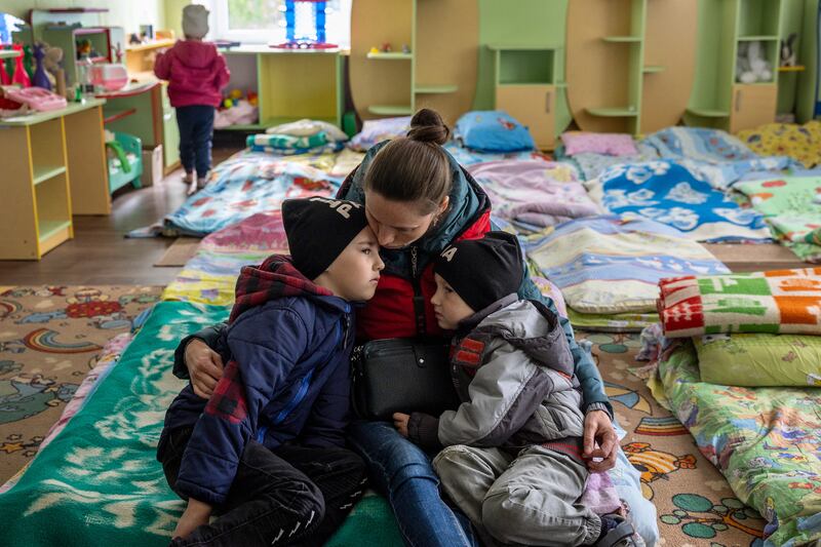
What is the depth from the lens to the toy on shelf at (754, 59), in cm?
632.8
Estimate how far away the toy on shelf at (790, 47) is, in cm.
631.2
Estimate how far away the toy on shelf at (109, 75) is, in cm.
532.8
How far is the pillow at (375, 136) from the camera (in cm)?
592.2
